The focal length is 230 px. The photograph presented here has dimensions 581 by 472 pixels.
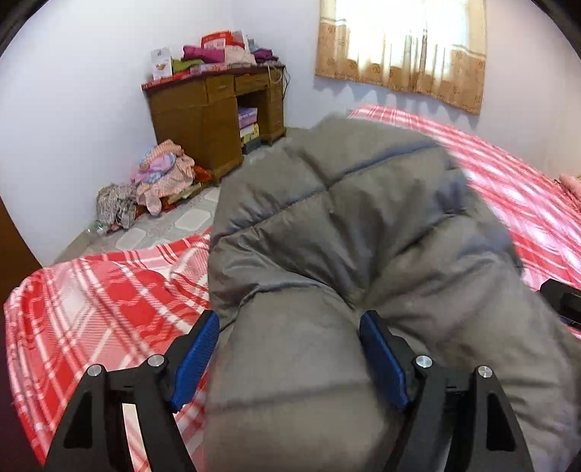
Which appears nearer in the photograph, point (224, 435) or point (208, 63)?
point (224, 435)

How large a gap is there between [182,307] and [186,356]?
0.372ft

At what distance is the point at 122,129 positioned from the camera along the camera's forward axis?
113.2 cm

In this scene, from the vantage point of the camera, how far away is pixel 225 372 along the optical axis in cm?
8.5

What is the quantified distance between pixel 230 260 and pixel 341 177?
7.7 centimetres

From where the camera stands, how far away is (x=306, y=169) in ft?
0.45

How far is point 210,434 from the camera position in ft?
0.21

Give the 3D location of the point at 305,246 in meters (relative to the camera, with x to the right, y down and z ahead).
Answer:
(0.008, 0.005, 0.121)

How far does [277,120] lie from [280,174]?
2.16m

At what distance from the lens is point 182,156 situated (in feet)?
4.46

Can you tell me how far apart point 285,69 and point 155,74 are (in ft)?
4.00

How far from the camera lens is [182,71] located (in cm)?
111.0

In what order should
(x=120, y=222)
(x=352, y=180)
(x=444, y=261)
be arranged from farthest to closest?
(x=120, y=222) → (x=352, y=180) → (x=444, y=261)

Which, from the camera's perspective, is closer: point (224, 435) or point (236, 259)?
point (224, 435)

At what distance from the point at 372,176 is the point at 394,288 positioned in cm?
5.9

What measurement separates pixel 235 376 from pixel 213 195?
145.9 cm

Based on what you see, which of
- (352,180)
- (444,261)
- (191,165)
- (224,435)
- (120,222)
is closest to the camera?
(224,435)

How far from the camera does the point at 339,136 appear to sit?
0.14 metres

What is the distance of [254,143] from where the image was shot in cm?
191.6

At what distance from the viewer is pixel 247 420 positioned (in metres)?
0.06

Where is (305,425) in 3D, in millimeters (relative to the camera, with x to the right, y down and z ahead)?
(5, 61, 57)

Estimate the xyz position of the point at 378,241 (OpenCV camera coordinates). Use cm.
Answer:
(4.4, 0.2, 11.2)
